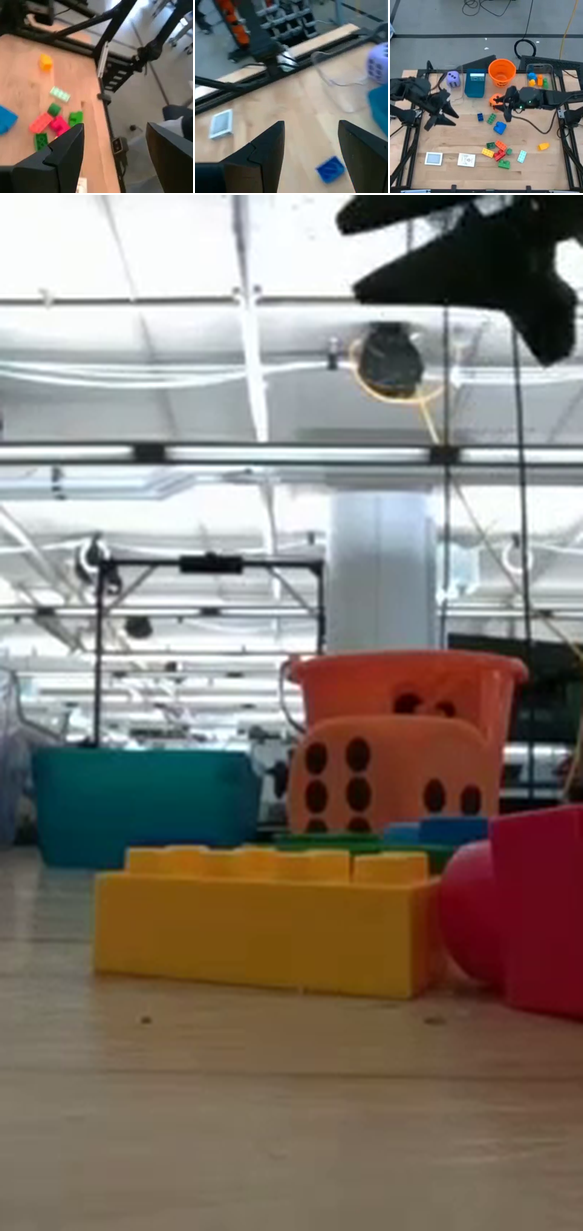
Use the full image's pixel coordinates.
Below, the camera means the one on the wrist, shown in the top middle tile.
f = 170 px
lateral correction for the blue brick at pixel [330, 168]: right
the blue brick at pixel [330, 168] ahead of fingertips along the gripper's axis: 167 mm
